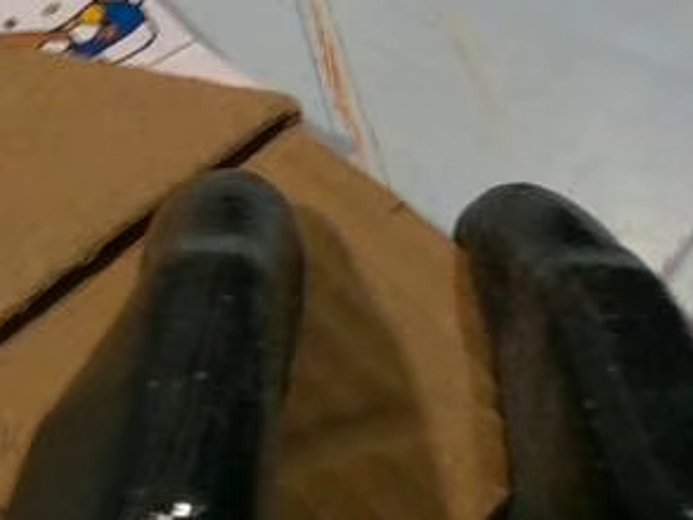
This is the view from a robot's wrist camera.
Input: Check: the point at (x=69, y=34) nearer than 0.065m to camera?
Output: No.
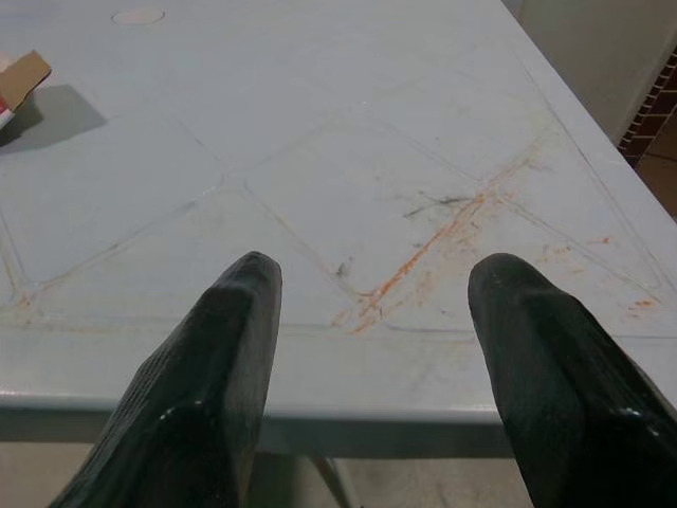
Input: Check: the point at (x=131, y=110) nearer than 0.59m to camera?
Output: Yes.
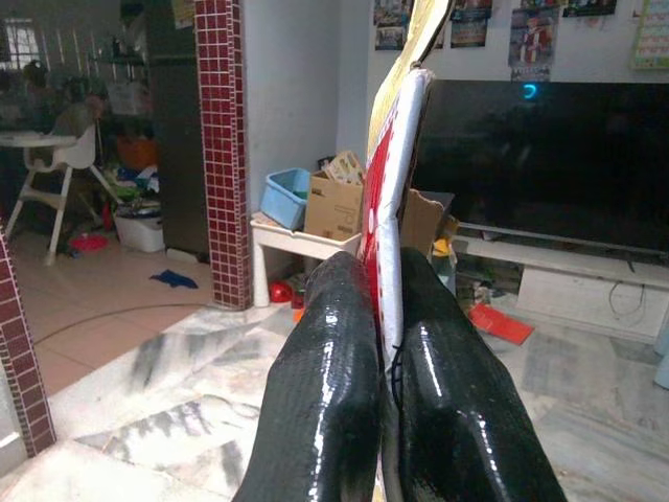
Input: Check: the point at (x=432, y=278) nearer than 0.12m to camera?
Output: Yes.
